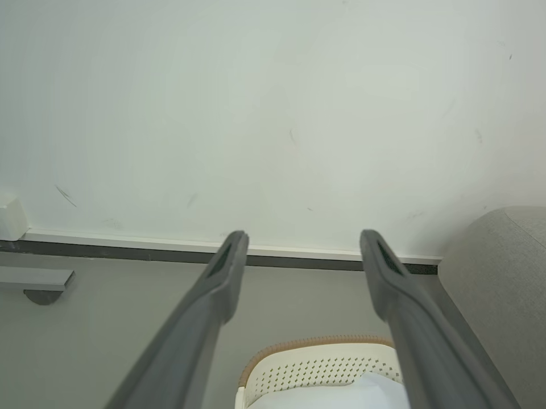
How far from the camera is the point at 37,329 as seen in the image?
1.821 feet

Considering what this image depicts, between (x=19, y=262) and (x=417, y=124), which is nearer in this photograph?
(x=417, y=124)

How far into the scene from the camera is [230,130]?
584 millimetres

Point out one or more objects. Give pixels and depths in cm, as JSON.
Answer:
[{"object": "basket", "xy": [319, 369], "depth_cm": 46.8}]

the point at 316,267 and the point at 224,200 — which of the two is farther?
the point at 316,267

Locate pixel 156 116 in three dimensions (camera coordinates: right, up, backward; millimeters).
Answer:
(-226, 172, -564)

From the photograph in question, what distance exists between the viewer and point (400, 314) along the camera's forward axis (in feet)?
0.225

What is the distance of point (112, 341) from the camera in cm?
55.7

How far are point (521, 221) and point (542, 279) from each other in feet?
0.438

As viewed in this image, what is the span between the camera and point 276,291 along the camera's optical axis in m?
0.714

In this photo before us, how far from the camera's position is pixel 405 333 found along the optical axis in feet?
0.213

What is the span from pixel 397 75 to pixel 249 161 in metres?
0.348

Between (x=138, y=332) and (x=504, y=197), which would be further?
(x=504, y=197)

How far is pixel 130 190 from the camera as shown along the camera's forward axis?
645 millimetres

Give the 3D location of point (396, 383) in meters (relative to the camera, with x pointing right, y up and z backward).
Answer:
(0.211, -0.308, -0.442)

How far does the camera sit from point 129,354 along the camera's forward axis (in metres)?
0.538

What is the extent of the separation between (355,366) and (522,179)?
2.150 feet

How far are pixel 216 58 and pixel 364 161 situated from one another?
36.9cm
